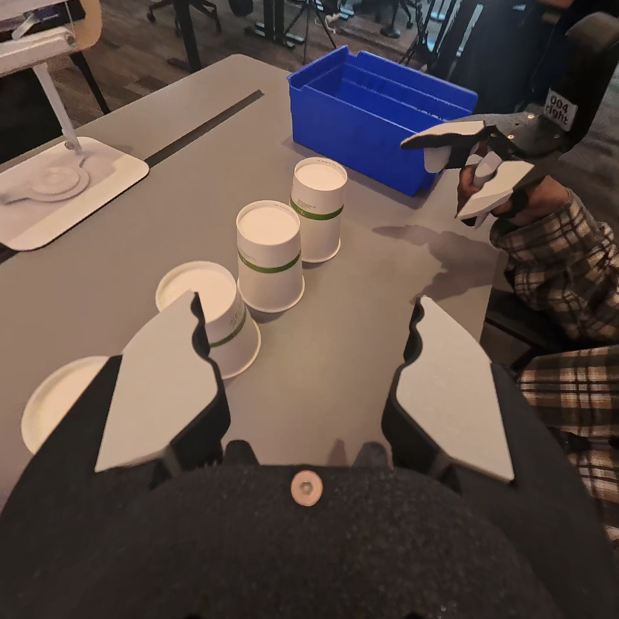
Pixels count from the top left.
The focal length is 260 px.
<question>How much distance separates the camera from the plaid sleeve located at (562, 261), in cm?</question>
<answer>34.6</answer>
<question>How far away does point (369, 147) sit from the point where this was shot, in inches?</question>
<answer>17.4</answer>
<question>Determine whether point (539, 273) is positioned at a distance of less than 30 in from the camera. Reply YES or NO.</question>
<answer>YES</answer>
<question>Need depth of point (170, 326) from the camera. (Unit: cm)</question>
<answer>9.5</answer>
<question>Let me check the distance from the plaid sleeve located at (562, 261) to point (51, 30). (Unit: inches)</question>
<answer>26.8</answer>
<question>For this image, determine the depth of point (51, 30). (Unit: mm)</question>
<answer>295</answer>
